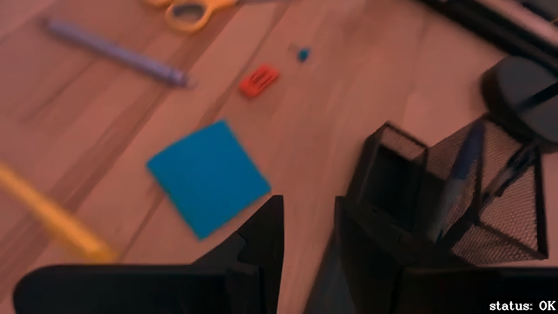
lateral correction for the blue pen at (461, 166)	right
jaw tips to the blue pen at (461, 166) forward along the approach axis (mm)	112
